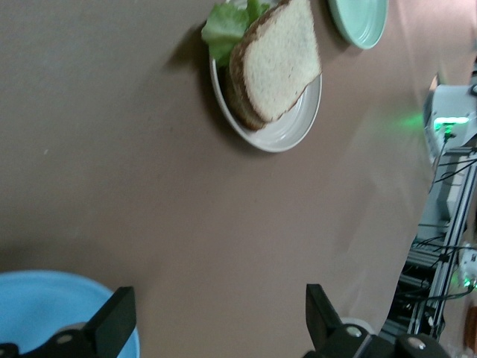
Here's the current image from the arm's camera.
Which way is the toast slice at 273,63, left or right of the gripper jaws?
right

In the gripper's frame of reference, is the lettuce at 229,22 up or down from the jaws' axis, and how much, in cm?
up by 20.9

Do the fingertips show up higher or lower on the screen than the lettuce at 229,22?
lower

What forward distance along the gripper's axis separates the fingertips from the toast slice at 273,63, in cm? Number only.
16.3

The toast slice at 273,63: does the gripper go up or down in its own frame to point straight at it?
up

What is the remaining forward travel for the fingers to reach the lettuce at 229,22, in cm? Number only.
13.7

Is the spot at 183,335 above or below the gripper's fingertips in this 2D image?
below

